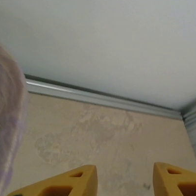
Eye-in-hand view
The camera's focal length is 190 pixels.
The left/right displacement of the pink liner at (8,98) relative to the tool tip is 13 centimeters to the left.
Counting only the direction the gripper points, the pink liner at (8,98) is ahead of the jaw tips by 13 centimeters.
